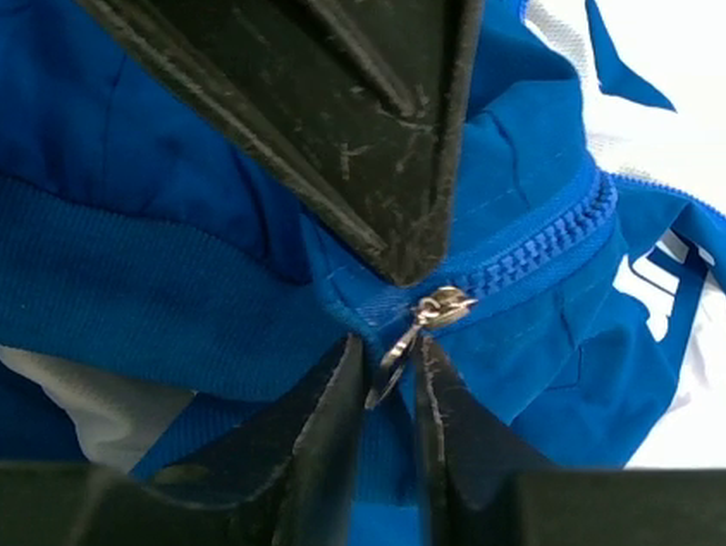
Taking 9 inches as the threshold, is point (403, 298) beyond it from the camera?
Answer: No
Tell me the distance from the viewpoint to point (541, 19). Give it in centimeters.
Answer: Approximately 31.1 centimeters
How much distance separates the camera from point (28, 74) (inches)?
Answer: Approximately 7.6 inches
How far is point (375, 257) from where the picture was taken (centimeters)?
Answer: Approximately 13.0 centimeters
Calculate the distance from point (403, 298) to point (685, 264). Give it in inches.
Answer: Approximately 8.6 inches
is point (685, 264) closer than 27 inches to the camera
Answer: Yes
